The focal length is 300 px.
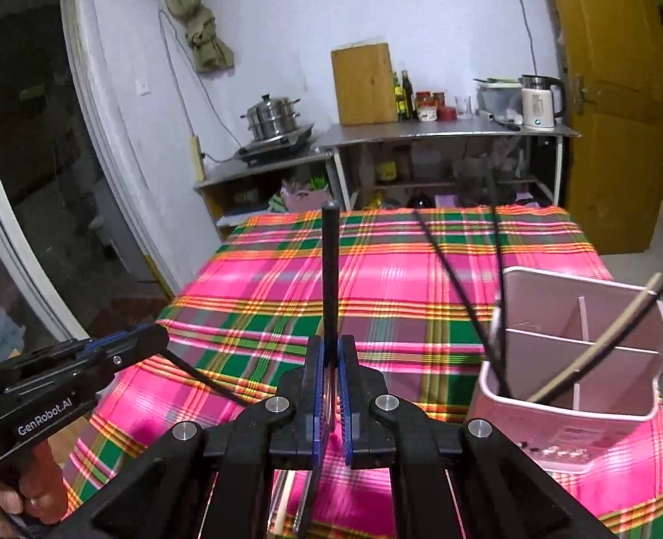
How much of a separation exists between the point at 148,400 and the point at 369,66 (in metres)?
1.573

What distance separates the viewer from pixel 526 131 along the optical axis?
90.0 centimetres

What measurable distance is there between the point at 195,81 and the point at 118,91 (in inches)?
20.31

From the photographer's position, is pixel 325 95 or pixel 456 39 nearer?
pixel 456 39

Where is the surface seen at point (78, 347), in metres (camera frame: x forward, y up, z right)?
(0.137, -0.051, -0.164)

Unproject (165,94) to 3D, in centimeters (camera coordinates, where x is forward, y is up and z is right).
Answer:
(109.7, 84.6, -79.8)

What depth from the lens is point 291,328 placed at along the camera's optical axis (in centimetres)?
38.9

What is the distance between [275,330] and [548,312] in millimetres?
323

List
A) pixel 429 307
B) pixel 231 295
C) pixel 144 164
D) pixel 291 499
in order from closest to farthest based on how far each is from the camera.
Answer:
pixel 291 499 < pixel 429 307 < pixel 231 295 < pixel 144 164

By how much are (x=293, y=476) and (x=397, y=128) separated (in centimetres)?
132.2

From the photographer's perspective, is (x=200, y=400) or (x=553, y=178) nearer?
(x=200, y=400)

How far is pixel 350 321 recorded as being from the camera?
1.236 feet

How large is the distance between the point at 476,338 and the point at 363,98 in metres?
1.414

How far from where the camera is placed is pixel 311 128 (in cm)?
143.8

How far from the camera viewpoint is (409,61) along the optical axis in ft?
4.018

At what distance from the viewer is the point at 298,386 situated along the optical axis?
0.293 ft

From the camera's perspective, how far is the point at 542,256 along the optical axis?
0.383 m

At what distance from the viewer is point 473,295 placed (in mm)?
363

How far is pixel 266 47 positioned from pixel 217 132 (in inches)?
22.55

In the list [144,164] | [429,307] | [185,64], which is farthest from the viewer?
[185,64]

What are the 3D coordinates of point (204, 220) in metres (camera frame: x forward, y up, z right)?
(1.468, 0.258, -0.667)

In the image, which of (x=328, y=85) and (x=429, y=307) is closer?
(x=429, y=307)

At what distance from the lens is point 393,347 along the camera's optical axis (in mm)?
330
